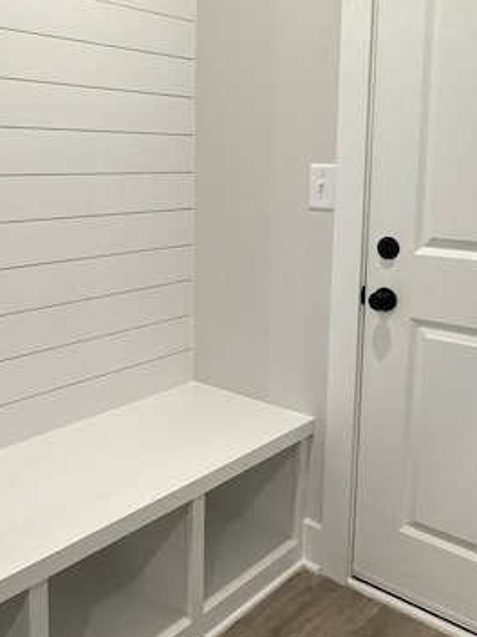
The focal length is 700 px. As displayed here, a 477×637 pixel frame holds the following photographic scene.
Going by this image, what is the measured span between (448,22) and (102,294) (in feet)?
3.95

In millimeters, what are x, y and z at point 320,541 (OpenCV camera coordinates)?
(235, 663, 2233)

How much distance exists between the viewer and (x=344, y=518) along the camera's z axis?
2.17m

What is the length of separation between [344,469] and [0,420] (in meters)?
1.00

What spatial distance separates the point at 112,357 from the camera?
2.17m

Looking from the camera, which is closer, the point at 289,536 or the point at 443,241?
the point at 443,241

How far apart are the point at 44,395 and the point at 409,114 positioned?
1263 mm

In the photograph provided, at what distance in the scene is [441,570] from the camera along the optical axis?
6.65ft

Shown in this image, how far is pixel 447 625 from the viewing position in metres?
2.03

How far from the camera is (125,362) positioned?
222 centimetres

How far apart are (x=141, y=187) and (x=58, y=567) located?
3.78ft

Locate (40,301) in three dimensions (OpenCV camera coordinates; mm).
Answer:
(-562, -54, 1917)

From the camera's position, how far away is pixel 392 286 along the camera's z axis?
1.96 metres

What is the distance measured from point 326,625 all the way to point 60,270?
1213mm

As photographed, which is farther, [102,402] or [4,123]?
[102,402]

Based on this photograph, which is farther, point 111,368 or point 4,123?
point 111,368

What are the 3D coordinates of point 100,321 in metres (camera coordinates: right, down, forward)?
(-0.43, 0.00, 2.10)

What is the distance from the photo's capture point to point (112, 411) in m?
2.19

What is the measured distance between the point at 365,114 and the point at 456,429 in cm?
87

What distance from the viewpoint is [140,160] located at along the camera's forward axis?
2.12 m

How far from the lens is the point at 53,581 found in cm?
207
